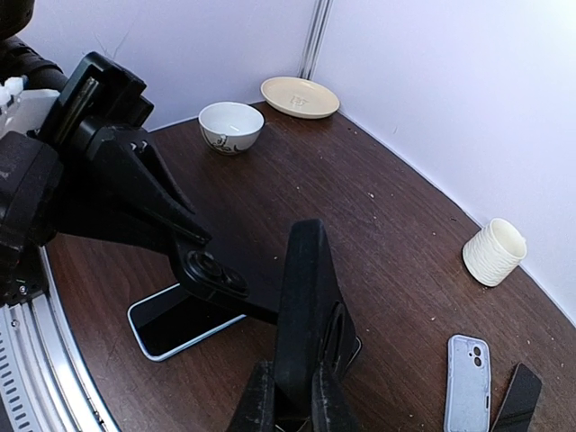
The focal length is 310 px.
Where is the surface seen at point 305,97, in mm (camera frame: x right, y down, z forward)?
(34, -302, 756)

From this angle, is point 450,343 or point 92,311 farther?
point 450,343

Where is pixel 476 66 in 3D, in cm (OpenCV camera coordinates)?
(36.5, -29.3, 48.1)

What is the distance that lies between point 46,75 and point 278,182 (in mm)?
430

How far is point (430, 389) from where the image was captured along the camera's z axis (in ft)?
1.076

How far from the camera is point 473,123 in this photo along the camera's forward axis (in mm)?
536

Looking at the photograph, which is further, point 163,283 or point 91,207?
point 163,283

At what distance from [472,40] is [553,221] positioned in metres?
0.400

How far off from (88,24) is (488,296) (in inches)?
33.01

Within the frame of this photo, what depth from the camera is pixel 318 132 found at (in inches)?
26.12

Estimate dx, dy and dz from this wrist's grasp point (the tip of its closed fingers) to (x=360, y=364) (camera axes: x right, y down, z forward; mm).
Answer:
(83, 132, 249)

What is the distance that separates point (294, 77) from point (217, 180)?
1.452 feet

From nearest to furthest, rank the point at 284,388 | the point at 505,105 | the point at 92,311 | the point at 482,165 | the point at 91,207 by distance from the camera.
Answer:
the point at 284,388
the point at 91,207
the point at 92,311
the point at 505,105
the point at 482,165

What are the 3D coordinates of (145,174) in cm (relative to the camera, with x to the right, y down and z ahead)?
(-6.6, -1.8, 12.6)

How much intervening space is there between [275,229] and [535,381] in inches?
19.97

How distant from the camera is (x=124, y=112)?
0.137m

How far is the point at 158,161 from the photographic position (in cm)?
16.2

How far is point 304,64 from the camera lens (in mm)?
791

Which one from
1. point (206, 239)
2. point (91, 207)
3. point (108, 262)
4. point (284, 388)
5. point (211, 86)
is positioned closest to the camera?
point (284, 388)

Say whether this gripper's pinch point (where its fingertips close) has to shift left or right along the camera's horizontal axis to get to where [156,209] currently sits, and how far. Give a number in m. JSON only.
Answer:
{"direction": "left", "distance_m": 0.065}

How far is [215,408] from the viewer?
27.4 centimetres

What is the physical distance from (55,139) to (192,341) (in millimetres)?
269

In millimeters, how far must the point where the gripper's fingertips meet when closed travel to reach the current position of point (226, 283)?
55

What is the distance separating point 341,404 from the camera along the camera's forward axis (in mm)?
68

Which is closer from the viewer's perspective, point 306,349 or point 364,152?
point 306,349

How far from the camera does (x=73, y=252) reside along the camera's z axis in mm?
350

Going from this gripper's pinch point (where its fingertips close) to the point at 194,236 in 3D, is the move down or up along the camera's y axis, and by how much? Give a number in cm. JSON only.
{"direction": "up", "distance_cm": 4.3}
